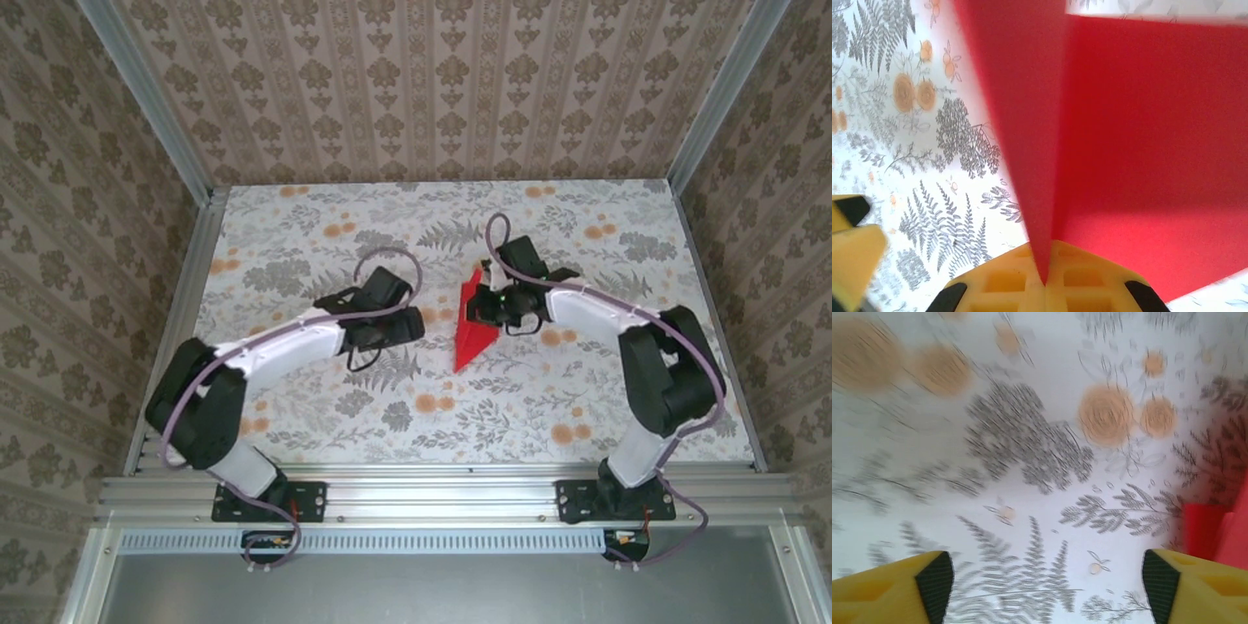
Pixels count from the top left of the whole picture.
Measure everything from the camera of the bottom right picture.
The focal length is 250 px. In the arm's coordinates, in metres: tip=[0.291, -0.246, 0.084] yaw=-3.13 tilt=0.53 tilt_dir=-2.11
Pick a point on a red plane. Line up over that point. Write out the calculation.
Red plane: at (1212, 530)
Going straight down, the gripper lands at: (1014, 523)
Offset right in the image ≈ 0.138 m
Offset up in the image ≈ -0.013 m
Image right, in the arm's axes = (cos(yaw), sin(yaw)) = (cos(-3.13), sin(-3.13)) = (-1.000, -0.012)
Image up, in the arm's axes = (-sin(yaw), cos(yaw)) = (0.012, -1.000)
Move = offset right · image right + offset up · image up = 0.138 · (-1.000, -0.012) + (-0.013) · (0.012, -1.000) = (-0.138, 0.011) m
Target = tip + move = (0.291, -0.246) + (-0.138, 0.011) = (0.153, -0.235) m
Length of the move = √((-0.138)² + 0.011²) = 0.138 m
Lined up before moving (within 0.02 m)? 0.138 ≥ 0.02, so no
